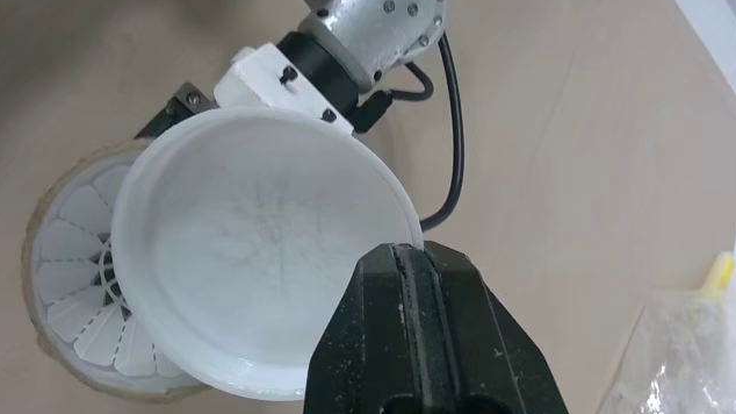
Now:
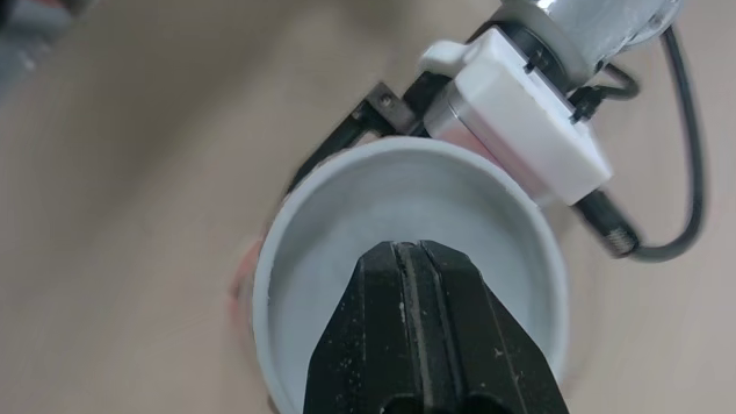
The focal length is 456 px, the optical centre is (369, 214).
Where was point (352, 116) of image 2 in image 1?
[165, 110]
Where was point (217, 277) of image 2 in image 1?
hidden
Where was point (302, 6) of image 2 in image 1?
[133, 0]
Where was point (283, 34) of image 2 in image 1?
[114, 26]
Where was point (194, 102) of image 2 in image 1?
[16, 90]
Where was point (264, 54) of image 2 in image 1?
[93, 45]
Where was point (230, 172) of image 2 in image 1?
[59, 158]
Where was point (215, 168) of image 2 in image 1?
[42, 154]
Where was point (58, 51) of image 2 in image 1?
out of view
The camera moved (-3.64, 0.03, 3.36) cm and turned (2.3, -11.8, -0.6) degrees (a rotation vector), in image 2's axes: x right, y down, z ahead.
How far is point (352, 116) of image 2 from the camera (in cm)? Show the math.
Same point in image 1: (165, 110)
Lens distortion: small
With the camera's turn undone = (165, 110) rotated by (-2.3, 11.8, 0.6) degrees = (272, 134)
Shift in x = 272 - 352 = -80 px
Pixels from centre = 272 - 369 = -97 px
Depth = (focal length · move right - pixels from centre · move ahead) / shift = (456 · (-3.64) - (-97) · 3.36) / (-80) = (-1659.84 - (-325.92)) / (-80) = -1333.92 / (-80) = 16.7 cm
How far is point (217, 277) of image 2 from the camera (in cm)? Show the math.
Same point in image 1: hidden, so can't triangulate
Depth by eye ≈ 19.8 cm
